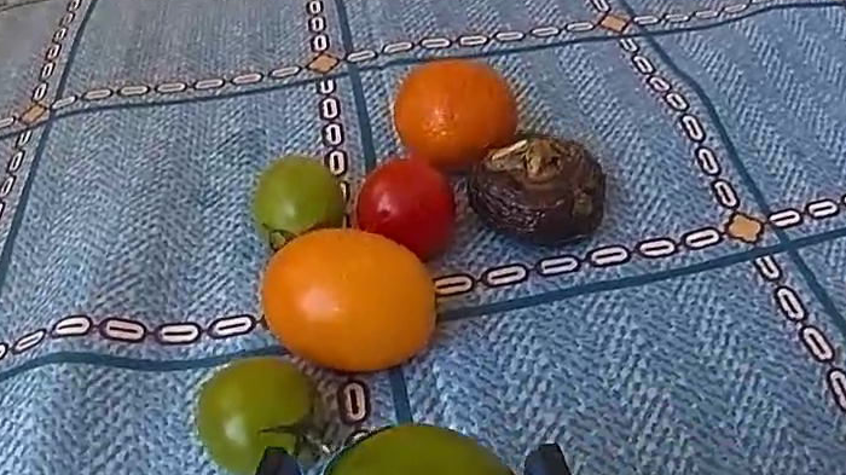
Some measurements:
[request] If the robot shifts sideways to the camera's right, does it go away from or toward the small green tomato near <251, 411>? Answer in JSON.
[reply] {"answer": "away from"}
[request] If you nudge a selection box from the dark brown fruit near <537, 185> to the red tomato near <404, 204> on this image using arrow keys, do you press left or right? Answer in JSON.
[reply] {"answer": "left"}
